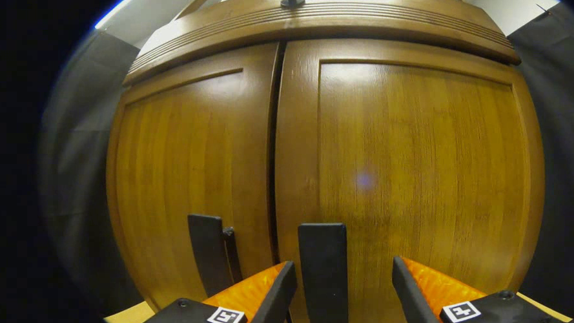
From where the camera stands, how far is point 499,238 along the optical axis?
106 millimetres

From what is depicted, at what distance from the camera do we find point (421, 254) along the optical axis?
0.435 ft

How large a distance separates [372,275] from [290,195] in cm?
10.8

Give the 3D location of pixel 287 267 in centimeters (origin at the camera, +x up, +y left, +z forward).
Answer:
(-8.7, 0.4, 13.5)

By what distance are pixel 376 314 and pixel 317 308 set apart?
3.11 inches

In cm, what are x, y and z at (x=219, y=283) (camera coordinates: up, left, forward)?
(-11.4, 6.6, 14.3)

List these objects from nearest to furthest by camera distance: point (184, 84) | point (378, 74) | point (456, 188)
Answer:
point (456, 188) < point (378, 74) < point (184, 84)

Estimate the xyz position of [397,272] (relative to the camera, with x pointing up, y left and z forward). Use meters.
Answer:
(-0.088, -0.071, 0.108)

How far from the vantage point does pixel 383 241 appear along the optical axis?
14.4cm

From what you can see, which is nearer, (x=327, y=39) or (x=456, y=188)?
(x=456, y=188)

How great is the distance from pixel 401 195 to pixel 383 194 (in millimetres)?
16

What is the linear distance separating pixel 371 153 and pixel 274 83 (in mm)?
115

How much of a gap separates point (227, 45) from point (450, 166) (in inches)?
10.85

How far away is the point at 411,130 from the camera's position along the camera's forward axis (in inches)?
5.79

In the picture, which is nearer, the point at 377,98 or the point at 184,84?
the point at 377,98

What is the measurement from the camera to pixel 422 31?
0.463 feet

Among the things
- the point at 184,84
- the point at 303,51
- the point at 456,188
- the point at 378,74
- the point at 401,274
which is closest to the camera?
the point at 401,274

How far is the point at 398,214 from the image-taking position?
0.14 metres

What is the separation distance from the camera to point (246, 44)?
0.20 metres

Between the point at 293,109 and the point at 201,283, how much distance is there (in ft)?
0.78

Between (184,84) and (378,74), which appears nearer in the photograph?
(378,74)

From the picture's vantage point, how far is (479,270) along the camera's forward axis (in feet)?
0.35

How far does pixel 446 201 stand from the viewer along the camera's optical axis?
13.2 centimetres
